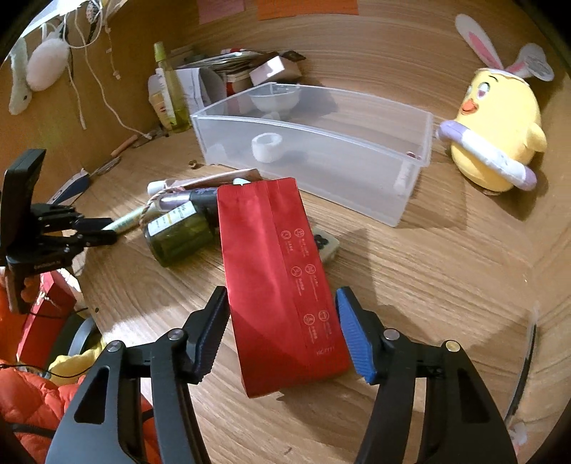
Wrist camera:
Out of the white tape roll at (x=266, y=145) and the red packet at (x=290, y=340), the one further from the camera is the white tape roll.
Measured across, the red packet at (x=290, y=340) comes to 5.2 centimetres.
